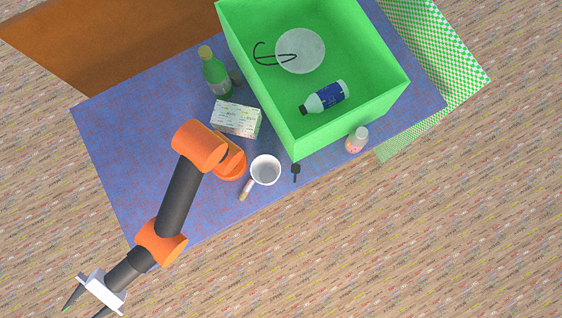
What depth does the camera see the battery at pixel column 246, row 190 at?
Around 951 millimeters.
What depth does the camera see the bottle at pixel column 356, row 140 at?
Around 881 millimeters.
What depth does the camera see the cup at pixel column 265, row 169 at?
Around 976 millimeters.
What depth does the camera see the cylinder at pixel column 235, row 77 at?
Around 984 millimeters.
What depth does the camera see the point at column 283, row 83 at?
Around 1028 millimeters.
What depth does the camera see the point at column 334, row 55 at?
Around 1043 millimeters.
